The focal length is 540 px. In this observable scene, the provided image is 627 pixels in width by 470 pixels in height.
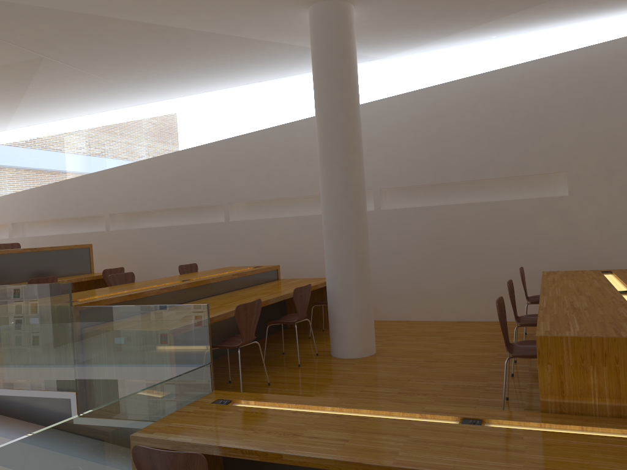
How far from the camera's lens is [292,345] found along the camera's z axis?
5.68 meters

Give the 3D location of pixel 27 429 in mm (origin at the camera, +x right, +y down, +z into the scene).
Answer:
(-2172, 1483, 4129)

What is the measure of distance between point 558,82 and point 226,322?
439cm

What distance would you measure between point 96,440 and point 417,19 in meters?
4.74

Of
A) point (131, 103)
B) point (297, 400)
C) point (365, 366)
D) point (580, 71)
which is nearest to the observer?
point (297, 400)

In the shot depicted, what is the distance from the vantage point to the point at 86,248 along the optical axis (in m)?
7.57

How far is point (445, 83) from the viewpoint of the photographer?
6.38m

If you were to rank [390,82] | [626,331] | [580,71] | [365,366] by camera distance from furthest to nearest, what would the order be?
[390,82] > [580,71] > [365,366] > [626,331]

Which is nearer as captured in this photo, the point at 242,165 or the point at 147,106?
the point at 242,165

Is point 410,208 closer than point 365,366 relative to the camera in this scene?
No

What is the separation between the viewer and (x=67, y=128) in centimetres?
893

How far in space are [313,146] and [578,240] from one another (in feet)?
11.0

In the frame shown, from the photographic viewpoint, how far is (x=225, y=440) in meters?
2.58

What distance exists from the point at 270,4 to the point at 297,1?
260mm

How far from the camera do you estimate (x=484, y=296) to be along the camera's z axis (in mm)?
6295

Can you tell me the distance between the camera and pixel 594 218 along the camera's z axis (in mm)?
5813

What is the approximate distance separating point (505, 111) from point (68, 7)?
183 inches

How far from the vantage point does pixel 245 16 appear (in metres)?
5.31

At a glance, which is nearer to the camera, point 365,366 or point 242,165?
point 365,366

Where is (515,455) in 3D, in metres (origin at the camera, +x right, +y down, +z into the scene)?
(0.82, 0.90, 2.21)

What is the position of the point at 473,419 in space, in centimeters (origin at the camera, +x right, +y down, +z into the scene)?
(78, 90, 265)

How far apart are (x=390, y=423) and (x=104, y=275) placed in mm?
5307

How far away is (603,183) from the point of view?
577 cm
